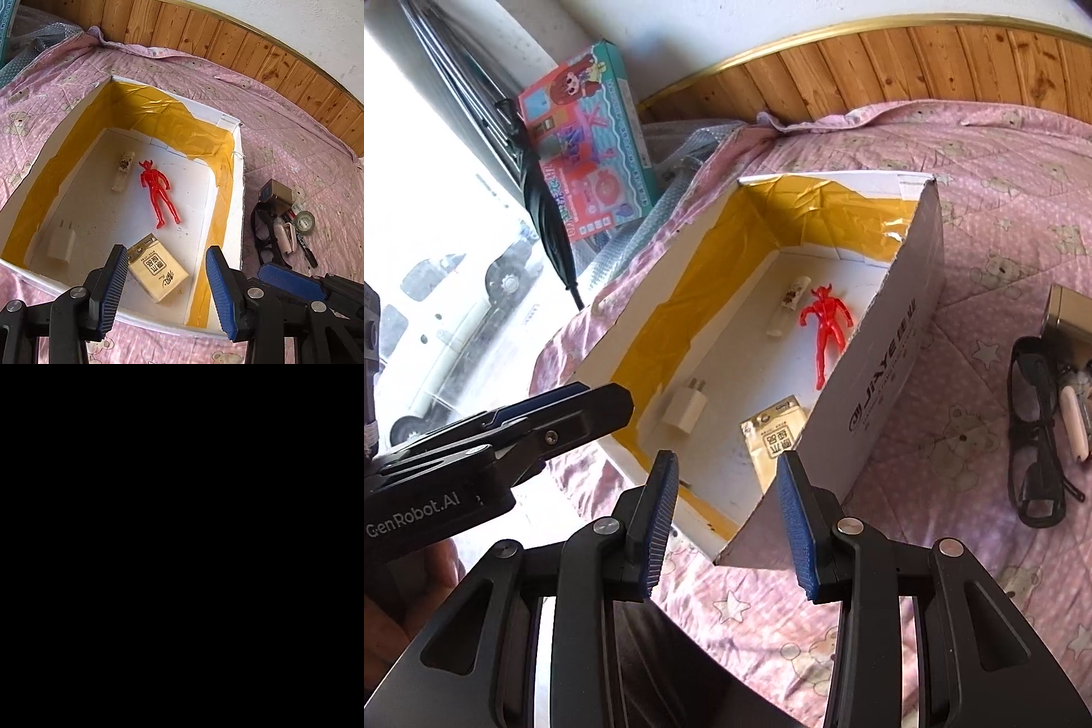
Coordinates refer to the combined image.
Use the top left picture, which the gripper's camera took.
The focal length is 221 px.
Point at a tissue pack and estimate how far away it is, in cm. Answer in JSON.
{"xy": [159, 275], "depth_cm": 25.8}
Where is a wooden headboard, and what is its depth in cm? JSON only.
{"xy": [202, 33], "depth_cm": 55.0}
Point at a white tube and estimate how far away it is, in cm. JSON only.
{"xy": [125, 171], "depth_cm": 35.5}
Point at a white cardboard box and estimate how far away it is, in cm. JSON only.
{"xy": [22, 187], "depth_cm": 18.8}
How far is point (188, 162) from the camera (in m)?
0.415
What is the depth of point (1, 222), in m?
0.160
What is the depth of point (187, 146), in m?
0.396
